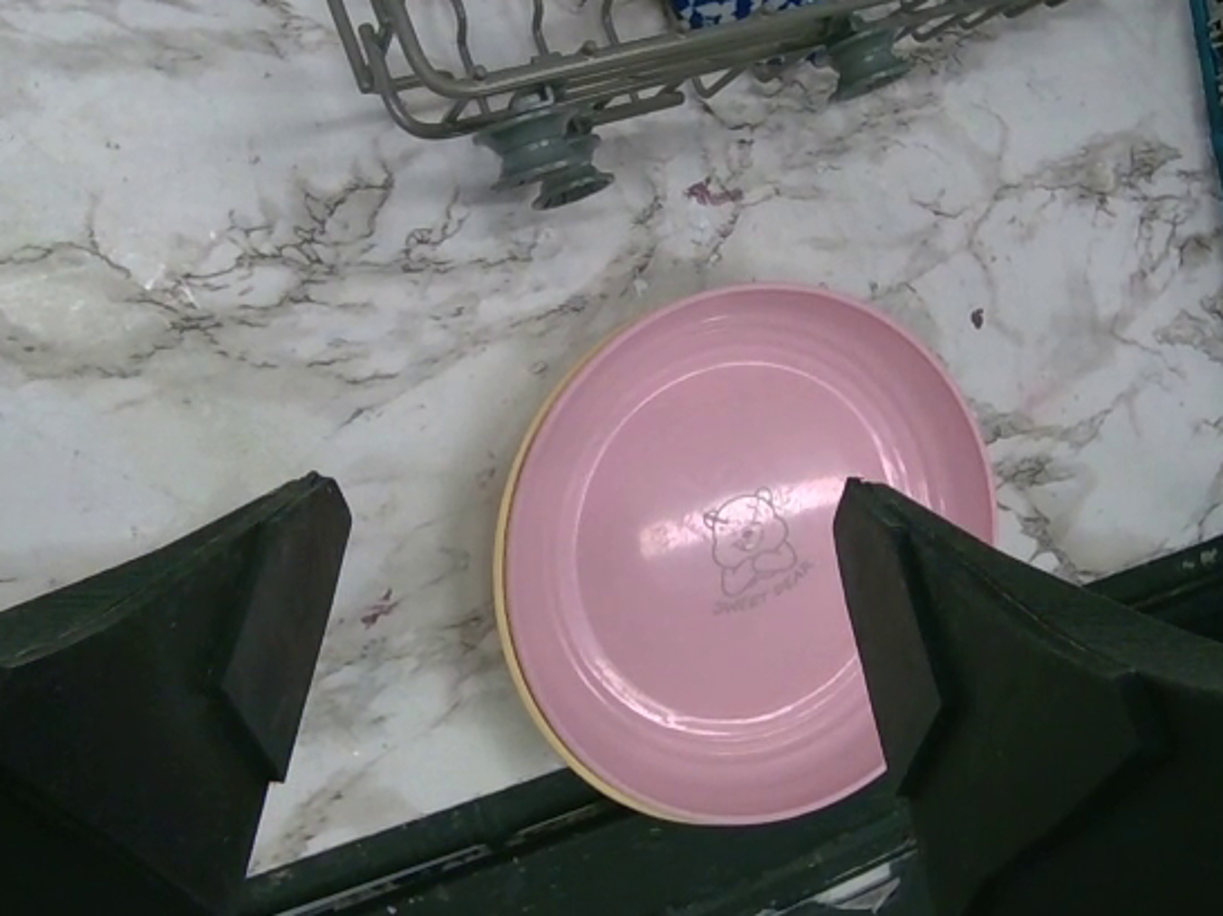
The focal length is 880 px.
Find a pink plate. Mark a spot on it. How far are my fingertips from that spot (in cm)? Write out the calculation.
Where the fingertips would meet: at (588, 502), depth ≈ 14.9 cm
Pink plate: at (677, 625), depth ≈ 33.4 cm
Ahead = object depth - fingertip depth = 33.4 - 14.9 = 18.5 cm
Right of the fingertips ≈ 2.6 cm
Down from the fingertips ≈ 7.0 cm
Straight-line distance = √(ahead² + right² + down²) = √(18.5² + 2.6² + 7.0²) = 20.0 cm
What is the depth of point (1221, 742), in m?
0.057
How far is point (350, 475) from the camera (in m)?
0.301
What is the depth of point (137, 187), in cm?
27.7
